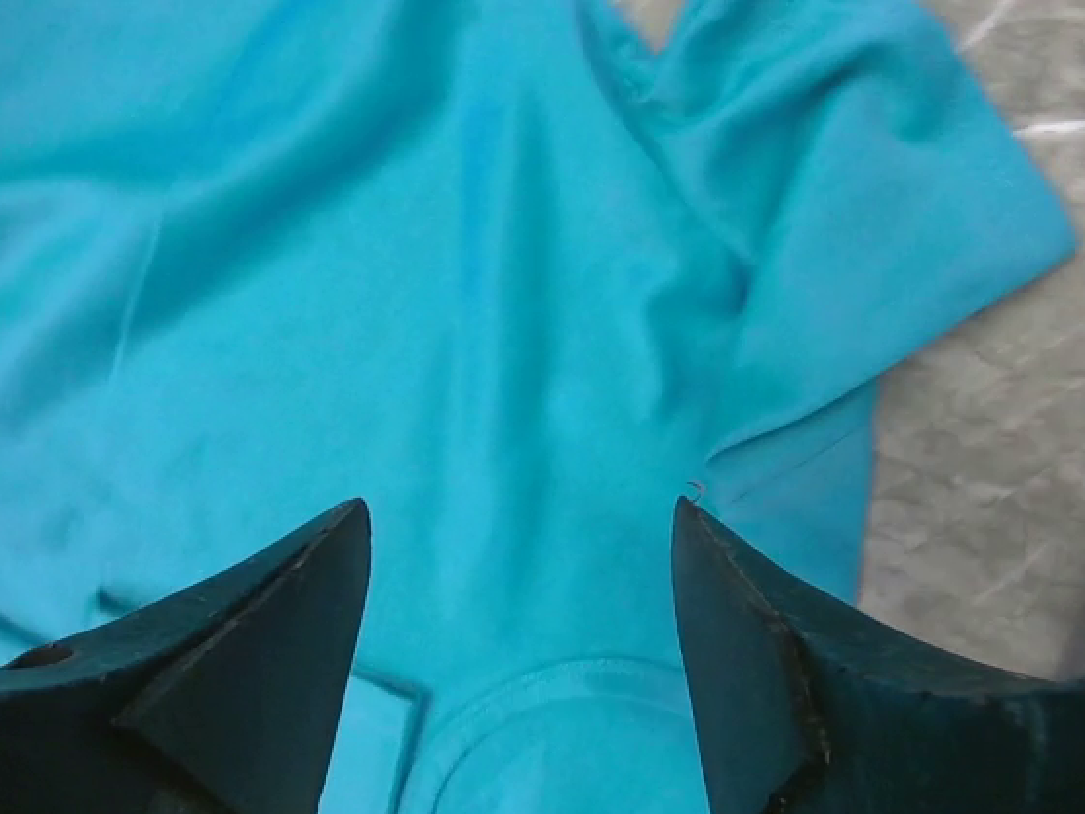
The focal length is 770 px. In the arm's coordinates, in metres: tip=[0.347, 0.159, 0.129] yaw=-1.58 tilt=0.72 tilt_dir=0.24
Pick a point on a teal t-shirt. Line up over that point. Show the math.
Teal t-shirt: at (393, 293)
Spot straight below the gripper: (603, 418)
Offset right in the image ≈ -0.073 m
Offset up in the image ≈ 0.041 m
Image right, in the arm's axes = (cos(yaw), sin(yaw)) = (cos(-1.58), sin(-1.58)) = (-0.009, -1.000)
Image up, in the arm's axes = (-sin(yaw), cos(yaw)) = (1.000, -0.009)
Move = offset right × image right + offset up × image up = -0.073 × (-0.009, -1.000) + 0.041 × (1.000, -0.009) = (0.042, 0.073) m
Target = tip + move = (0.347, 0.159) + (0.042, 0.073) = (0.389, 0.232) m
Distance to move = √(0.042² + 0.073²) = 0.084 m
Lined up before moving (within 0.02 m)? 0.084 ≥ 0.02, so no
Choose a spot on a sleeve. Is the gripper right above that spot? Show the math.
Sleeve: at (881, 176)
Spot straight below the gripper: (603, 418)
Offset right in the image ≈ 0.080 m
Offset up in the image ≈ 0.076 m
Image right, in the arm's axes = (cos(yaw), sin(yaw)) = (cos(-1.58), sin(-1.58)) = (-0.009, -1.000)
Image up, in the arm's axes = (-sin(yaw), cos(yaw)) = (1.000, -0.009)
Move = offset right × image right + offset up × image up = 0.080 × (-0.009, -1.000) + 0.076 × (1.000, -0.009) = (0.075, -0.081) m
Target = tip + move = (0.347, 0.159) + (0.075, -0.081) = (0.422, 0.078) m
Distance to move = √(0.075² + (-0.081)²) = 0.110 m
Lined up (within 0.02 m)? 0.110 ≥ 0.02, so no
